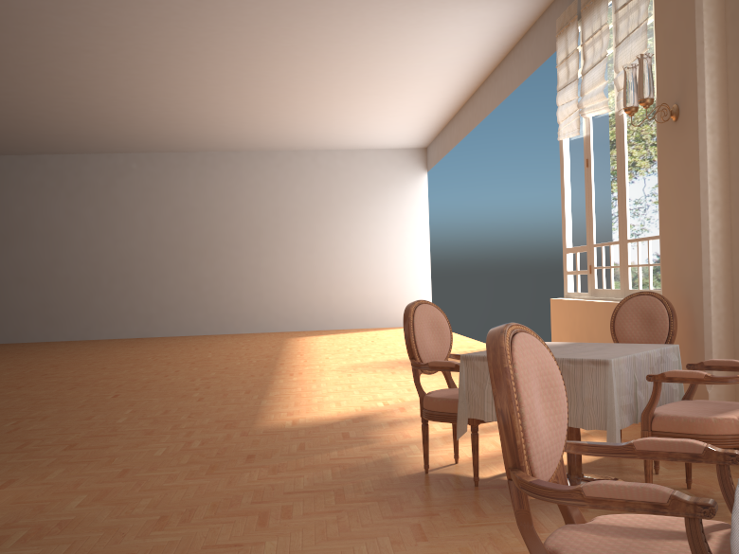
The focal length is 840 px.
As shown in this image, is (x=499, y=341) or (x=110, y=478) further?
(x=110, y=478)

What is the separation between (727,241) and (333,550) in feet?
8.95

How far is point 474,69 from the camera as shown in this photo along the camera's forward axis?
471 inches

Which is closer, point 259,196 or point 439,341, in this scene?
point 439,341

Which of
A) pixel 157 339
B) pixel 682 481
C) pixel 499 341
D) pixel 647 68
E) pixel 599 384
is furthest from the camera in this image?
pixel 157 339

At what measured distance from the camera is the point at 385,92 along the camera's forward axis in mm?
13248

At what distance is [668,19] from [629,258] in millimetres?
2460

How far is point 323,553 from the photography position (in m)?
3.22

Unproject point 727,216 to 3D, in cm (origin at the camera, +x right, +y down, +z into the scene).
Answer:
(194, -33, 449)

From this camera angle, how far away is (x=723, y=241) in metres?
4.49

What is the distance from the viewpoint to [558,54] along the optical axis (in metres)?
8.50

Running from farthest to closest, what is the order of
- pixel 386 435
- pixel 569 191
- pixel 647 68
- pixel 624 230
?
pixel 569 191 > pixel 624 230 > pixel 386 435 > pixel 647 68

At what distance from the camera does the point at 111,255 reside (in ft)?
60.4

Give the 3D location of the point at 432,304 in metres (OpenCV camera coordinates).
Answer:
(0.36, 0.15, 4.71)

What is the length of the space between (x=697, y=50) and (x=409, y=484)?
2.79m

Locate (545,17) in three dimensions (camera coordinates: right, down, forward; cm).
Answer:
(197, -290, 940)

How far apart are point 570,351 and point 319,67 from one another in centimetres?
853

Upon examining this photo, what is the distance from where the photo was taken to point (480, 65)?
38.6 feet

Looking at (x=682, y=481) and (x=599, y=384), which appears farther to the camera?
(x=682, y=481)

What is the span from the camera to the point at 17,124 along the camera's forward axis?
1500 centimetres

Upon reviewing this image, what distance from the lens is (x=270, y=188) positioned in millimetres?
18666

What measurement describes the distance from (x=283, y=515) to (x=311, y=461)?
1.13 meters

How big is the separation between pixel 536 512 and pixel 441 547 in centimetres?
62
